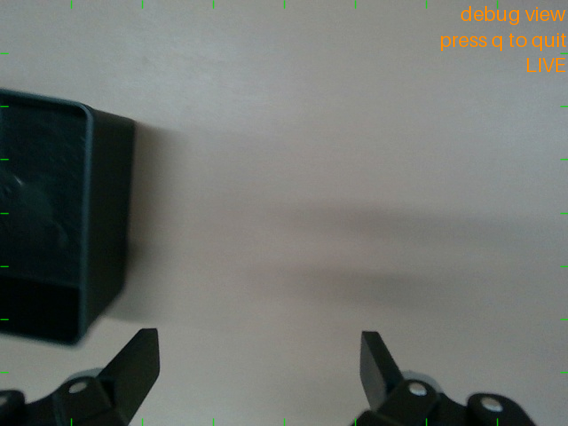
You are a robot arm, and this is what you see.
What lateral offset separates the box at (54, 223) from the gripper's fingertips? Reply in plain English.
Just about 27.0 cm to the left.

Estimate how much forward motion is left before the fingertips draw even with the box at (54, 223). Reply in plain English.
About 25.9 cm.

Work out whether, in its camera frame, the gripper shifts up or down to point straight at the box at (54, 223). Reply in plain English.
Direction: up.

